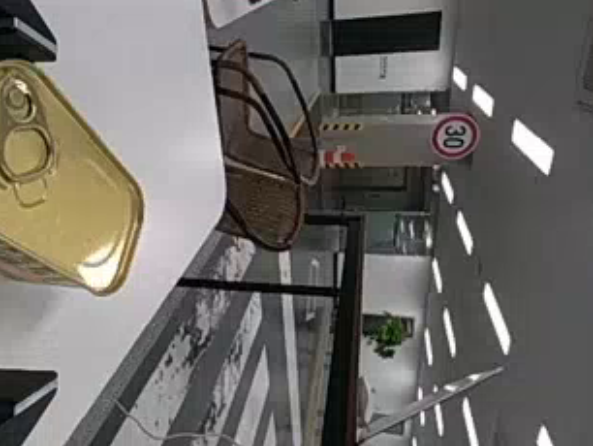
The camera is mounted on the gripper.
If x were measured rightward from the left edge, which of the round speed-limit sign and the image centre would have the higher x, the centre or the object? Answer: the object
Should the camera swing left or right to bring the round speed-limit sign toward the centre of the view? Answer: right
